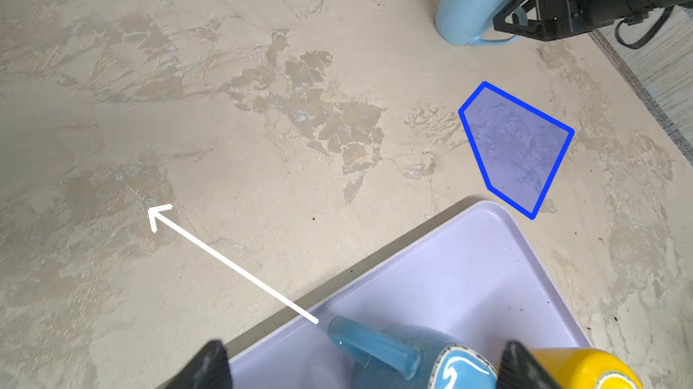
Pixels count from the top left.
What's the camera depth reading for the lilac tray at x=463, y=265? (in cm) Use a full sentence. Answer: In this image, the depth of the lilac tray at x=463, y=265 is roughly 38.0 cm.
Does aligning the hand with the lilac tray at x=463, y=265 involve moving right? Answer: yes
